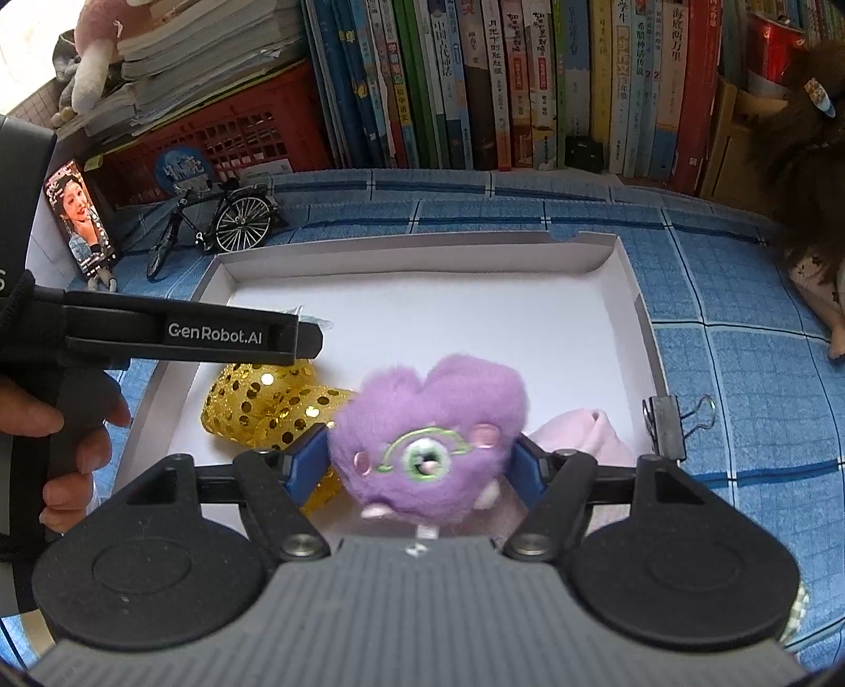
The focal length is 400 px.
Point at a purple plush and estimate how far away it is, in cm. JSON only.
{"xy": [421, 452], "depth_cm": 11.1}
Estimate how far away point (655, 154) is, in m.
0.308
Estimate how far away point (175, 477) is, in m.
0.074
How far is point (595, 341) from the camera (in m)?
0.219
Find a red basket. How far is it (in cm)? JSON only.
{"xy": [274, 120], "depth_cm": 30.9}
